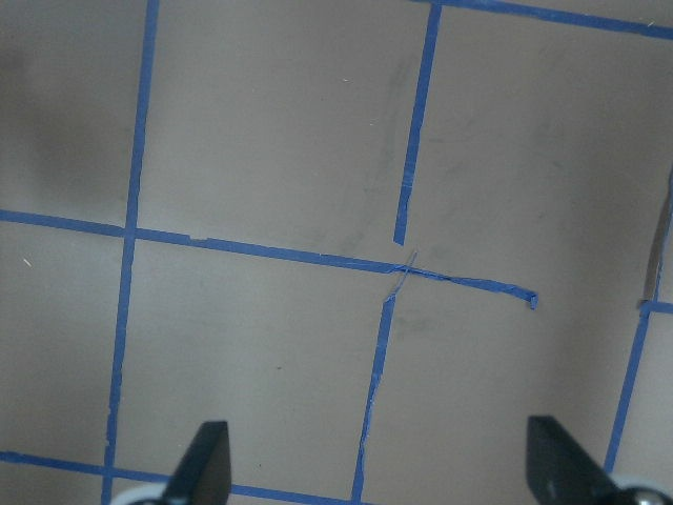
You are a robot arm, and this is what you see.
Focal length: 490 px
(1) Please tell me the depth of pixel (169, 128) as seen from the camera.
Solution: Maybe 43 cm.
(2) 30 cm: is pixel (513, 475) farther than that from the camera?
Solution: yep
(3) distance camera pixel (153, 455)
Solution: It's roughly 47 cm from the lens.
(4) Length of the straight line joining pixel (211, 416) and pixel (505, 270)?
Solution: Close to 31 cm.
